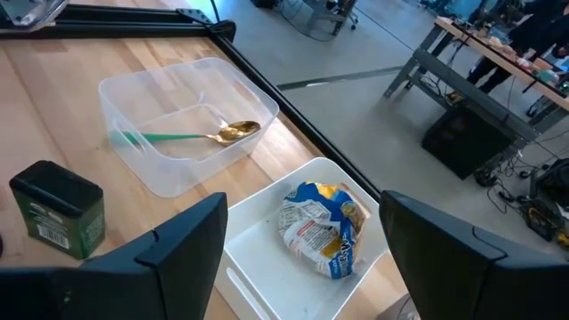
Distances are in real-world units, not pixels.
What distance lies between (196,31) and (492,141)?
2367 millimetres

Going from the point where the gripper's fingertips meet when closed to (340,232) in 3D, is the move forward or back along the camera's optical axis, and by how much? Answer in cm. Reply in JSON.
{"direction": "forward", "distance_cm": 19.6}

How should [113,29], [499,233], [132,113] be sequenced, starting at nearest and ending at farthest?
1. [132,113]
2. [113,29]
3. [499,233]

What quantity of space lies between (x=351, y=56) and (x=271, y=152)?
3226 millimetres

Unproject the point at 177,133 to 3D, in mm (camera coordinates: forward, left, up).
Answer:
(420, 154, 36)

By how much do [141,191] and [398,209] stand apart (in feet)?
1.055

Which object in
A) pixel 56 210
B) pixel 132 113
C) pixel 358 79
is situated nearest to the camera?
pixel 56 210

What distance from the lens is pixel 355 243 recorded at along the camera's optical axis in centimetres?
29.9

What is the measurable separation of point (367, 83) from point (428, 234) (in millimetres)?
3182

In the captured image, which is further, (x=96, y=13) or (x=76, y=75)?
(x=96, y=13)

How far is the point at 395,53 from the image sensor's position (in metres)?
4.046

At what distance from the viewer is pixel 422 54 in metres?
2.579

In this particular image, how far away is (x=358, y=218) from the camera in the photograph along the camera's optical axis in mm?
307

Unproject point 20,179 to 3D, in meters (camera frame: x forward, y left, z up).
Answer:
(0.215, 0.197, -0.015)

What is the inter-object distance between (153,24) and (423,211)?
0.622 meters

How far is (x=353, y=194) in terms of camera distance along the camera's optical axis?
381 mm

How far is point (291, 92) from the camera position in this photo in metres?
2.337

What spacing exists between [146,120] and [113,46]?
18.5 centimetres

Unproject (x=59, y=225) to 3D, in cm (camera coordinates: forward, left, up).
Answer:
(23.5, 18.4, -5.5)

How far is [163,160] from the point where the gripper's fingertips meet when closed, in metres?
0.224

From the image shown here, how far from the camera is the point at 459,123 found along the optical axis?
2.290 meters

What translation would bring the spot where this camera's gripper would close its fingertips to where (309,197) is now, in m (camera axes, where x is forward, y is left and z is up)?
(0.195, -0.017, -0.022)

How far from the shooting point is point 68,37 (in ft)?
1.507

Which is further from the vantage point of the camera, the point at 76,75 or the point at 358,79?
the point at 358,79

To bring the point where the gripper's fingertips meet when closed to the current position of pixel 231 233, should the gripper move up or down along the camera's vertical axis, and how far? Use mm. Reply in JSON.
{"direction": "down", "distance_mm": 65}

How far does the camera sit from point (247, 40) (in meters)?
2.666

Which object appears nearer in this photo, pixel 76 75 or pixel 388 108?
pixel 76 75
